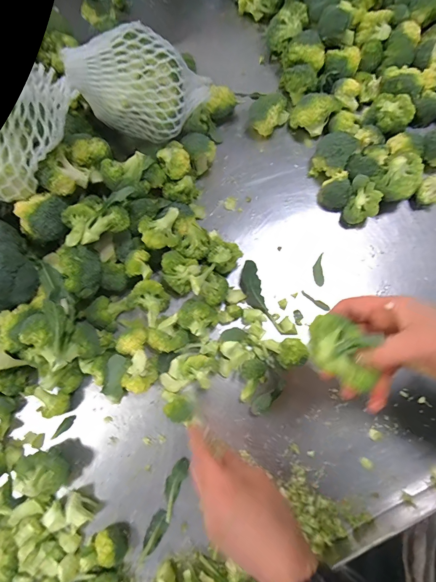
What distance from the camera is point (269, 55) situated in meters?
0.523

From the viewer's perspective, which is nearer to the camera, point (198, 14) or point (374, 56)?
point (374, 56)

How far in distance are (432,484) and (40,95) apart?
606 mm

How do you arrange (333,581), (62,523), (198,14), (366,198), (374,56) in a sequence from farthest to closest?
(198,14)
(374,56)
(366,198)
(62,523)
(333,581)

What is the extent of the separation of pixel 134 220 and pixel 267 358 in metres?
0.245

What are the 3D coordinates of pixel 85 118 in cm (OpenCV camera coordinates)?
(-19.0, -24.6, 45.8)

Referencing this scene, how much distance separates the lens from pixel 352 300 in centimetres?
28.5

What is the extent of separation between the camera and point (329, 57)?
0.478 m

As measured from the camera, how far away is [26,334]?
0.351 metres

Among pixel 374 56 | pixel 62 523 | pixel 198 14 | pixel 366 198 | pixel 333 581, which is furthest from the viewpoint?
pixel 198 14

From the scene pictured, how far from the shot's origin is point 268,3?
0.515m

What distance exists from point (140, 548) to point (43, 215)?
40.4cm

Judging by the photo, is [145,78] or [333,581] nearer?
[333,581]

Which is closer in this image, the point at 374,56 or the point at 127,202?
the point at 127,202

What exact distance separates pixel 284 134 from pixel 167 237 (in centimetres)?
26.7

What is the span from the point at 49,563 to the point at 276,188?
0.558 metres

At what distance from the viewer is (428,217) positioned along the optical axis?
1.543 feet

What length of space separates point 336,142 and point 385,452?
408 mm

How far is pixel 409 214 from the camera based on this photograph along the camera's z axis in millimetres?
472

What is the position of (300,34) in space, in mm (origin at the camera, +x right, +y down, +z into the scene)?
(124, -383, 480)

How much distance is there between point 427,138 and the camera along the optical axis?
0.456m

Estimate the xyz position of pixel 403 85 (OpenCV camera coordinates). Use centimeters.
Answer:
(27.1, -30.0, 46.9)

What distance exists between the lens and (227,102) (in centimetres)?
48.5
